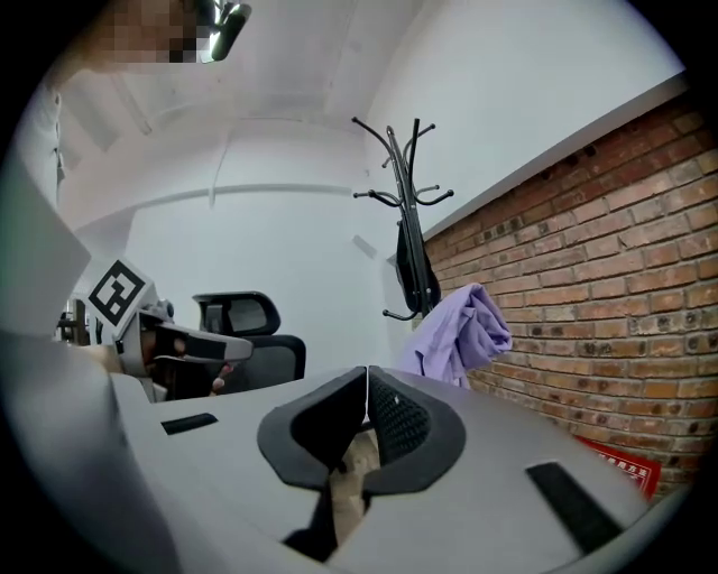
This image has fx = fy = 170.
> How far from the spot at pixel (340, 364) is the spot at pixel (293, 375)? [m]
0.718 m
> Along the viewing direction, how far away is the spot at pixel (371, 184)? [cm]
141.3 cm
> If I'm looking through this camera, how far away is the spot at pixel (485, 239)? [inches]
25.1 in
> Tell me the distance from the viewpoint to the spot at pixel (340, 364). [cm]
119.6 cm
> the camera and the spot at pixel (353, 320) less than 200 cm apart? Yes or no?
yes
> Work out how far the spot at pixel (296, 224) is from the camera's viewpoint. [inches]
49.4 in
